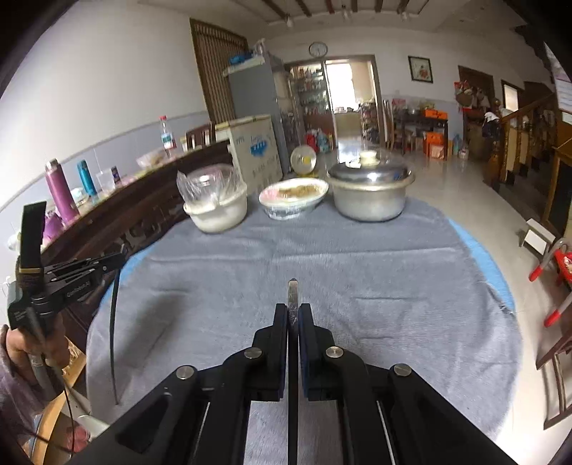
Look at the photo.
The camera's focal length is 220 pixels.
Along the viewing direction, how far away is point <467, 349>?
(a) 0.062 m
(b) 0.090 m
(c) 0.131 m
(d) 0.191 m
d
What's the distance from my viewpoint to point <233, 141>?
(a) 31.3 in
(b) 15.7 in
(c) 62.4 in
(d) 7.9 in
c
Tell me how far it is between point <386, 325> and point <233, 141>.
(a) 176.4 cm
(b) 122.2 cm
a
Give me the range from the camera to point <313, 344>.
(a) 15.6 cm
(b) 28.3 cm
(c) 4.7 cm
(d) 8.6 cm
d
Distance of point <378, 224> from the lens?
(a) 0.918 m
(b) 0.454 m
b
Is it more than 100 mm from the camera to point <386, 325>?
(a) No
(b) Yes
b
